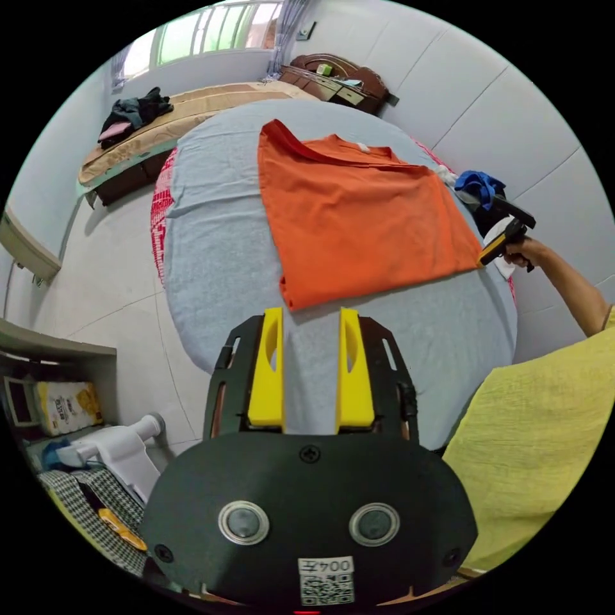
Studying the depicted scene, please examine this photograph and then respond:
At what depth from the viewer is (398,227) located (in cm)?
38.0

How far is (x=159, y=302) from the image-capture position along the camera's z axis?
41.89 inches

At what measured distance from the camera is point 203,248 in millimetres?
257

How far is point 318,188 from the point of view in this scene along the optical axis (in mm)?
336

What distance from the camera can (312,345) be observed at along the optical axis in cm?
26.7

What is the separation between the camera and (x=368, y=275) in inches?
12.22

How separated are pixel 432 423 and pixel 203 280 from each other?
1.682ft

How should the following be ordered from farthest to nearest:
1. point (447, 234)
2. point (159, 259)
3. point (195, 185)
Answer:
point (447, 234) → point (195, 185) → point (159, 259)

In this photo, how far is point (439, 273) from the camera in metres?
0.380

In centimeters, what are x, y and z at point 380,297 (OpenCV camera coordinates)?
(13.0, -3.0, 32.4)

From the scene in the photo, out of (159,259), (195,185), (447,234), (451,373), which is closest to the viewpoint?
(159,259)

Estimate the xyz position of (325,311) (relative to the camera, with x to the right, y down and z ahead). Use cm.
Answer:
(2.2, -0.3, 28.6)

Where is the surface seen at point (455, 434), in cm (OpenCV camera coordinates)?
(34.9, 29.1, 29.3)

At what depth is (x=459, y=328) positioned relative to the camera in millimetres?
372

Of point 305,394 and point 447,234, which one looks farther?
point 447,234

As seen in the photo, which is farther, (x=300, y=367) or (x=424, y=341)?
(x=424, y=341)

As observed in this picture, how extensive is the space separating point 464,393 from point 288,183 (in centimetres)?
64.0

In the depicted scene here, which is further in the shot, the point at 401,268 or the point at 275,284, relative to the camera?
the point at 401,268

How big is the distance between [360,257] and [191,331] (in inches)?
12.01

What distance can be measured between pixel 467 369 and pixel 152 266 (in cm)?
190.4

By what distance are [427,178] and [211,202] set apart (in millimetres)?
794

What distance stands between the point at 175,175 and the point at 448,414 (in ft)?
2.772

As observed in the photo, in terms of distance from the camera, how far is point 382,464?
1.67 inches
